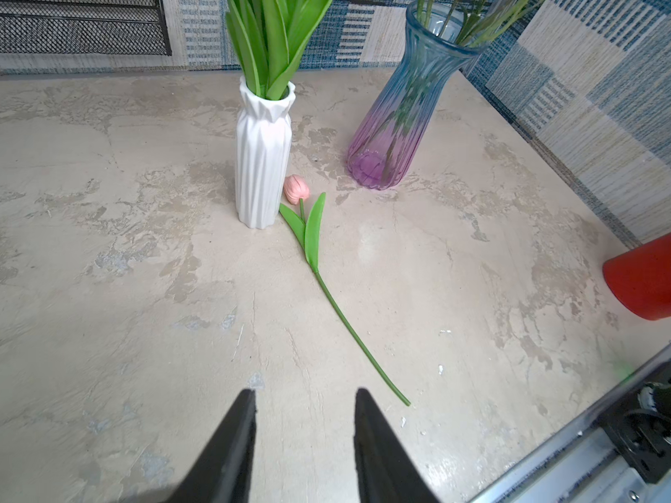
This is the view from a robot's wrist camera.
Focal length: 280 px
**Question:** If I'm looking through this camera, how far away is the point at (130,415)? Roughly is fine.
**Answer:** Its depth is about 10 inches.

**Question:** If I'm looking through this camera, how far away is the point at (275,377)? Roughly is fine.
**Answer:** Its depth is about 12 inches.

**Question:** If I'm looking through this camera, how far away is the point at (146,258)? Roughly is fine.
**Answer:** Its depth is about 13 inches.

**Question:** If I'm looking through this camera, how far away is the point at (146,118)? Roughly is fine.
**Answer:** Its depth is about 17 inches.

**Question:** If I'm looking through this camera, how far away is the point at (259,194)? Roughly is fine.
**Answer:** Its depth is about 13 inches.

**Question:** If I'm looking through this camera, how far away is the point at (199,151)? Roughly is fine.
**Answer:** Its depth is about 17 inches.

